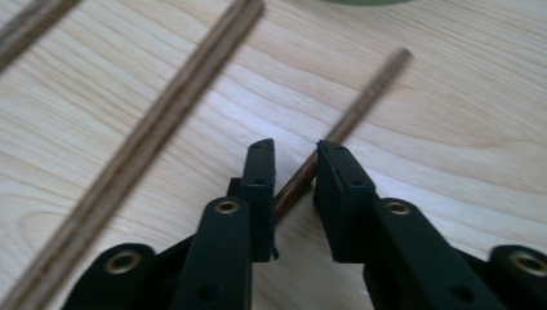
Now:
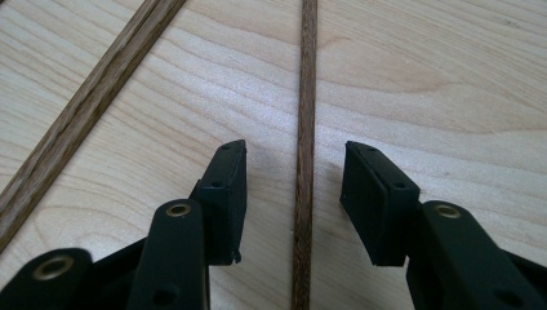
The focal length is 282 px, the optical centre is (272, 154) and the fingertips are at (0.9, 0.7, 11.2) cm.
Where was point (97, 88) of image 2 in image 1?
[158, 124]
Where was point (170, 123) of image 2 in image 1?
[233, 166]
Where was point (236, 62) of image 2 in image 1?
[300, 105]
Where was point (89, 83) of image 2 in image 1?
[149, 118]
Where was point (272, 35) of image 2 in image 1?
[335, 79]
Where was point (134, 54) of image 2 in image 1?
[196, 90]
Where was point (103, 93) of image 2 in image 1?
[164, 130]
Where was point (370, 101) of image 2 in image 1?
[436, 154]
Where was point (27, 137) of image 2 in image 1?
[80, 173]
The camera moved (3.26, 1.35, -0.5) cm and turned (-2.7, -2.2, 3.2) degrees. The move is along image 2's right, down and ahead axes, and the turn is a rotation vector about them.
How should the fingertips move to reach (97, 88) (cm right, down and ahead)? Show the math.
Same point in image 1: (158, 124)
Lens distortion: small
Without the rotation = (158, 124) rotated by (2.7, 2.2, -3.2) degrees = (168, 117)
Disparity in x = 168 - 97 = 71 px
Pixels from centre = 168 - 272 = -104 px
Depth = (focal length * move right - pixels from centre * move ahead) / disparity = (282 * 3.26 - (-104) * (-0.5)) / 71 = (919.32 - 52) / 71 = 867.32 / 71 = 12.2 cm
Right of the camera = (x - centre x) * depth / focal length = (97 - 272) * 12.2 / 282 = -7.6 cm
Down from the camera = (y - centre y) * depth / focal length = (88 - 154) * 12.2 / 282 = -2.9 cm
From the fingertips = (right, down, depth) - fingertips = (-7.6, -2.9, 12.2) - (0.9, 0.7, 11.2) = (-8.5, -3.6, 1.0) cm
Would closing now pinch that exact spot? no
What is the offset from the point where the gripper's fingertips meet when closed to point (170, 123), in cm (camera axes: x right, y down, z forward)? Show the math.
Same point in image 1: (233, 166)
Lens distortion: small
Without the rotation = (233, 166) rotated by (2.7, 2.2, -3.2) degrees = (244, 155)
Disparity in x = 244 - 170 = 74 px
Pixels from centre = 244 - 272 = -28 px
Depth = (focal length * move right - pixels from centre * move ahead) / disparity = (282 * 3.26 - (-28) * (-0.5)) / 74 = (919.32 - 14) / 74 = 905.32 / 74 = 12.2 cm
Right of the camera = (x - centre x) * depth / focal length = (170 - 272) * 12.2 / 282 = -4.4 cm
Down from the camera = (y - centre y) * depth / focal length = (123 - 154) * 12.2 / 282 = -1.3 cm
From the fingertips = (right, down, depth) - fingertips = (-4.4, -1.3, 12.2) - (0.9, 0.7, 11.2) = (-5.3, -2.0, 1.0) cm
Would closing now pinch that exact spot? no
